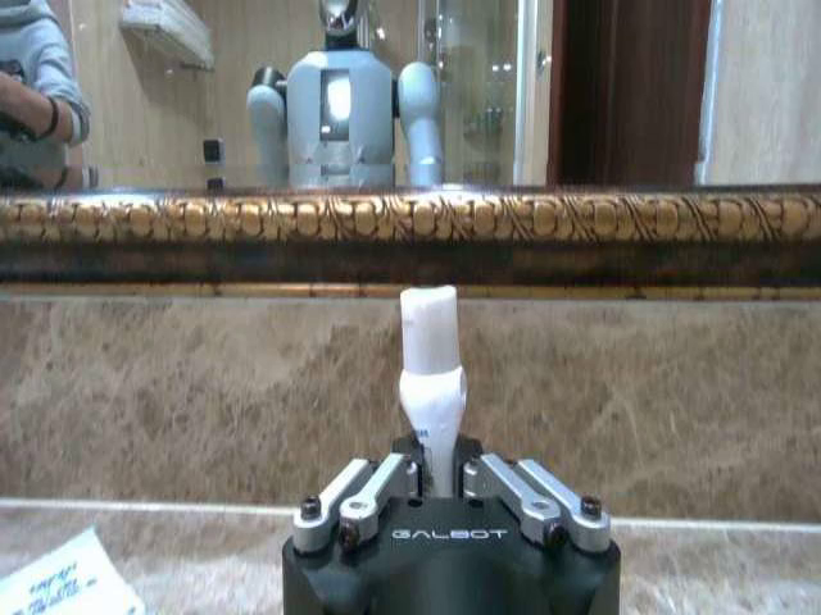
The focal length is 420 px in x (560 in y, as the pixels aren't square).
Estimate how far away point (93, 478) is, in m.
0.324
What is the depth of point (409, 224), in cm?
27.4
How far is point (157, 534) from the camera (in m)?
0.293
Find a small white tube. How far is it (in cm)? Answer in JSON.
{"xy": [431, 383], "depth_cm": 20.0}
